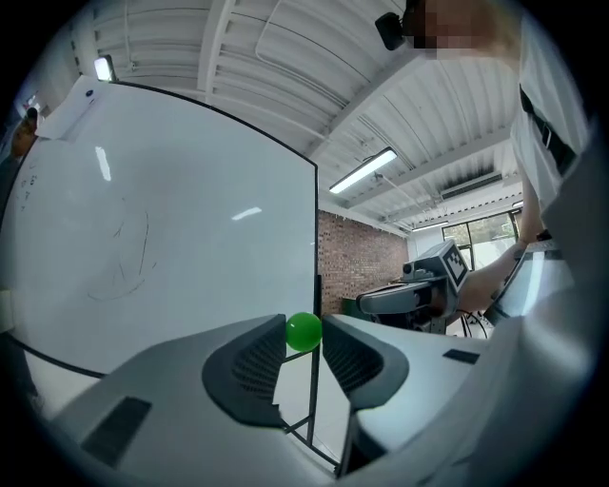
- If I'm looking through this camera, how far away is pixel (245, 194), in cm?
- 52.4 centimetres
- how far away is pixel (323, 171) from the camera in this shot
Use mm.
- 3028 millimetres
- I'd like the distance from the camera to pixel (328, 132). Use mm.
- 1906 millimetres
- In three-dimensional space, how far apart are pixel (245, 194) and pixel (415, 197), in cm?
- 480.7 centimetres
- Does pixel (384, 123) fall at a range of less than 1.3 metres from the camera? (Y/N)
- N
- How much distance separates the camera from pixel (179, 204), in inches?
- 14.2 inches
